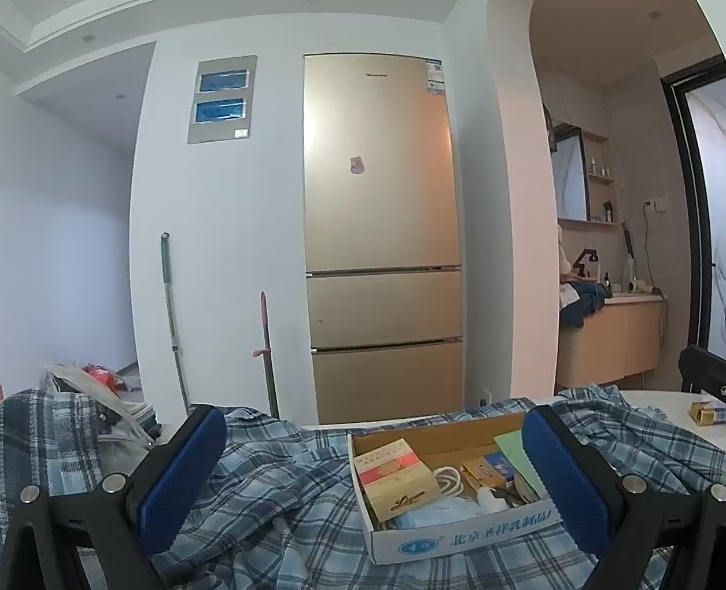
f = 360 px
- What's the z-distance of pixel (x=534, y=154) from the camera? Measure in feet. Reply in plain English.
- Its depth is about 4.2 ft.
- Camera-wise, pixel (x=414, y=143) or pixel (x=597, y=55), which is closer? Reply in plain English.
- The nearer one is pixel (x=414, y=143).
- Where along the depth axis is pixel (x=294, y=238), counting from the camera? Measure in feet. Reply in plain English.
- About 5.3 ft.
